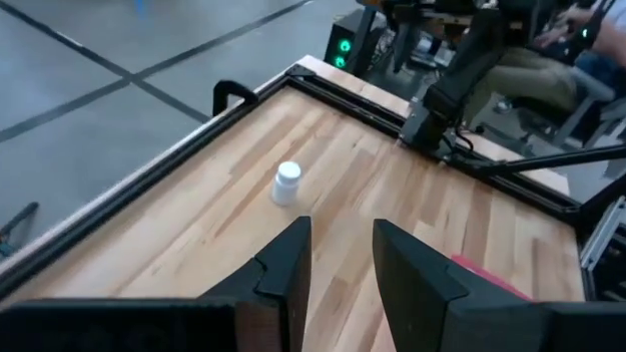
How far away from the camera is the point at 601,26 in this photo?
1.598 metres

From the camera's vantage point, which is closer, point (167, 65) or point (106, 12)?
point (167, 65)

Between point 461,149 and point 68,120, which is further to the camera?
point 68,120

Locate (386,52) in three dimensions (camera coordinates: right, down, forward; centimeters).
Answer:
(56.5, -95.2, 250.0)

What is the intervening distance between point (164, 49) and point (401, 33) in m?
2.355

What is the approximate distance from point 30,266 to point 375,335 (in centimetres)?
44.3

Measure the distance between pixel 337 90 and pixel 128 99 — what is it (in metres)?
1.568

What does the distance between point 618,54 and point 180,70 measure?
8.317 ft

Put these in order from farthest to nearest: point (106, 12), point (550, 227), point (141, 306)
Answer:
point (106, 12), point (550, 227), point (141, 306)

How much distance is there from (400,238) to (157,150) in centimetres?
178.4

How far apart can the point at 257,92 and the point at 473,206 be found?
52.2 cm

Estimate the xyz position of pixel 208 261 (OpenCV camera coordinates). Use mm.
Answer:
(-148, 121, 459)

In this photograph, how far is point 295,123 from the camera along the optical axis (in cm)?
72.0

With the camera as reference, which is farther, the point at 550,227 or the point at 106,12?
the point at 106,12

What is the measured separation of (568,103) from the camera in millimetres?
1866

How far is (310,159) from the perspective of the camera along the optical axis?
652 millimetres

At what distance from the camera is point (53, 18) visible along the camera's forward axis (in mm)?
2275

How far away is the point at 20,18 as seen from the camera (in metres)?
2.183

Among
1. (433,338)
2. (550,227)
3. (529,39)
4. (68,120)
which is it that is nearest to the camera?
(433,338)

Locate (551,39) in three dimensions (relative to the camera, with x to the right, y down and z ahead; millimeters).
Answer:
(1347, -770, 1803)

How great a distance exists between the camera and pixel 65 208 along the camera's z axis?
4.403 ft

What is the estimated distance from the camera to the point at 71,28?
7.347 ft

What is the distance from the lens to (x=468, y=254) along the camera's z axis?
57.6 centimetres
